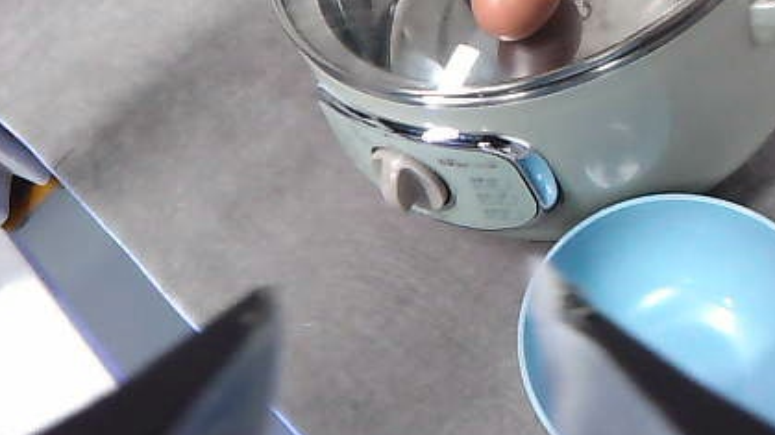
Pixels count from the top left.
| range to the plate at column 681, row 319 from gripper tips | 26.7 cm |
